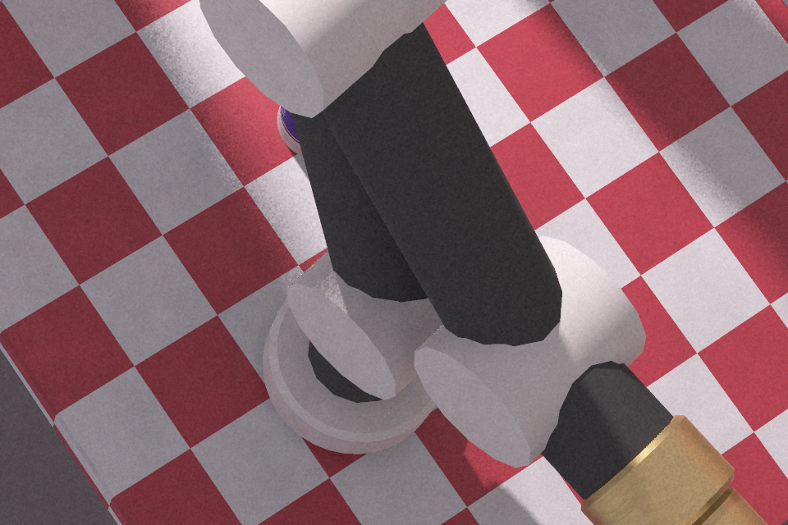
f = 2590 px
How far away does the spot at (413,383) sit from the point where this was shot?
I'd say 1.41 m.
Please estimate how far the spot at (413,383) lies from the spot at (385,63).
I get 0.33 m.
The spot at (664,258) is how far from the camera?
About 1.50 m.
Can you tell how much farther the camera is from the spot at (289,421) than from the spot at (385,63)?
The spot at (289,421) is 0.30 m farther back.
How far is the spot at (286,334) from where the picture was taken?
1.41 m, roughly.
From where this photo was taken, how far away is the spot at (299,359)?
It's roughly 1.40 m from the lens.
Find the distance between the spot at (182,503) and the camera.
Approximately 1.40 m.
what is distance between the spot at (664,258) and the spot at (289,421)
I get 0.25 m.
